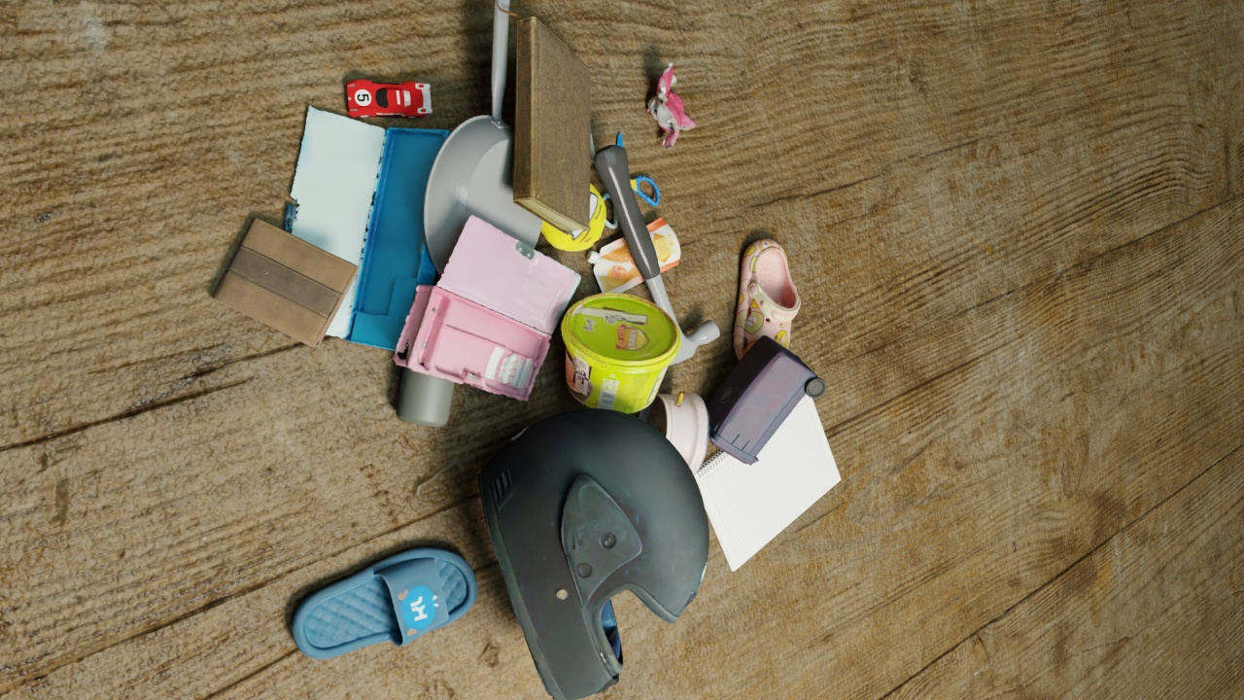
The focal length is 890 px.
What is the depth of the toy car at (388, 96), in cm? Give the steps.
Edges: (346, 99), (430, 97)
Real size ≈ 9.4 cm
Size in the image = √((430 − 346)² + (99 − 97)²) = 84 px
Distance from the camera = focal length × real size / size in the image = 890 × 9.4 / 84 = 99.6 cm
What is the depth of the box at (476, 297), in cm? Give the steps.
Edges: (516, 239), (452, 383)
Real size ≈ 17.9 cm
Size in the image = √((516 − 452)² + (383 − 239)²) = 158 px
Distance from the camera = focal length × real size / size in the image = 890 × 17.9 / 158 = 100.8 cm
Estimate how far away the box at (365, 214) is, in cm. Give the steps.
Edges: (365, 123), (365, 345)
Real size ≈ 24.4 cm
Size in the image = 345 − 123 = 222 px
Distance from the camera = focal length × real size / size in the image = 890 × 24.4 / 222 = 97.8 cm
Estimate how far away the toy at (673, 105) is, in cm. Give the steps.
Edges: (667, 64), (691, 128)
Real size ≈ 9.0 cm
Size in the image = √((691 − 667)² + (128 − 64)²) = 68 px
Distance from the camera = focal length × real size / size in the image = 890 × 9.0 / 68 = 117.8 cm
